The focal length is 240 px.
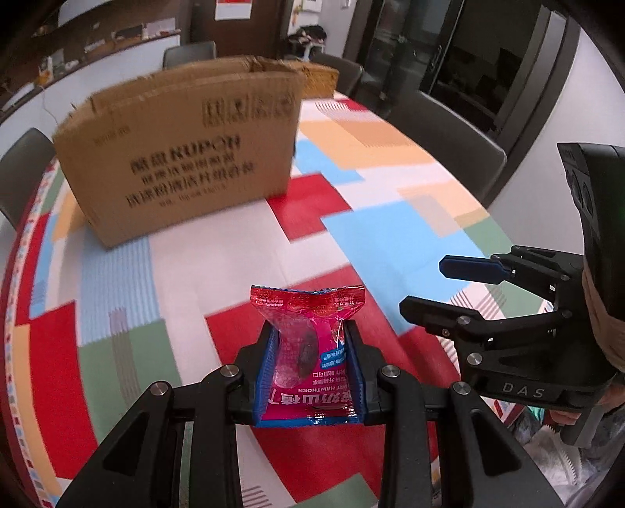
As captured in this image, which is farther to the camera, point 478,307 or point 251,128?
point 478,307

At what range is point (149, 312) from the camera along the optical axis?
0.589 feet

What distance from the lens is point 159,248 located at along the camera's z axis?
21.7cm

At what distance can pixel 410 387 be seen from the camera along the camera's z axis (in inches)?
2.64

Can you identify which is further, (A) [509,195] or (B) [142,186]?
(A) [509,195]

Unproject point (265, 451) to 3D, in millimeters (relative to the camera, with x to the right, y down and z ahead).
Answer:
(-33, 137, 138)

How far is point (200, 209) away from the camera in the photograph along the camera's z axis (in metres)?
0.235

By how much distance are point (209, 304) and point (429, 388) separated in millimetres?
182

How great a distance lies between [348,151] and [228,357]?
1.213 feet

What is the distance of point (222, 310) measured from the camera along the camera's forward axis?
0.642ft

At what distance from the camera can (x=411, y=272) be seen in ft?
0.832

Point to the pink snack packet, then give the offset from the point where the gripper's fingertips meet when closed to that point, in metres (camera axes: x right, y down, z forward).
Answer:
(308, 371), offset (0.000, 0.010, -0.034)

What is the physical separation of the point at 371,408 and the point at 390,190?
1.091 ft

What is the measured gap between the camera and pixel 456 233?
0.314m

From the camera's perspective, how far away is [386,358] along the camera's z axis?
0.636 ft

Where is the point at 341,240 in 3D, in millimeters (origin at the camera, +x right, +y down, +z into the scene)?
(36, -28, 262)

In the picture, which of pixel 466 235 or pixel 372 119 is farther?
pixel 372 119

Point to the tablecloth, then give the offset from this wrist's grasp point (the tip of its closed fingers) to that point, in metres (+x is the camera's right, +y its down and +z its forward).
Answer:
[156, 281], offset (-0.147, -0.020, 0.066)

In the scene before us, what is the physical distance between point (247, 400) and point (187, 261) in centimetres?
18.4
